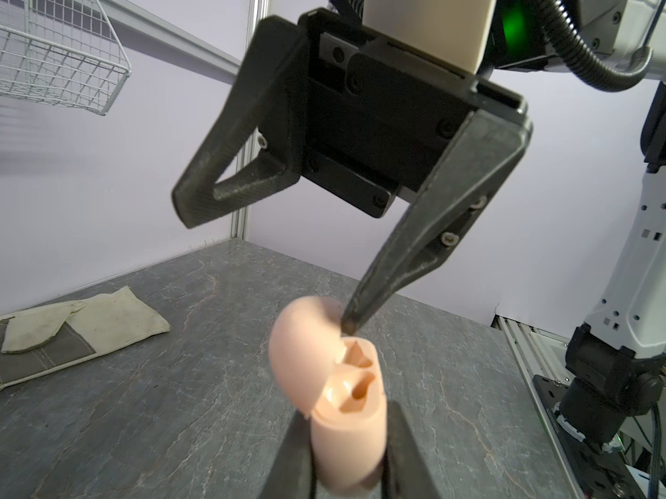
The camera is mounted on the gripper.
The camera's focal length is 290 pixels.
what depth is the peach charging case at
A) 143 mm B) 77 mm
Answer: B
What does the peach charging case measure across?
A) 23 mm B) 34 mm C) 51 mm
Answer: A
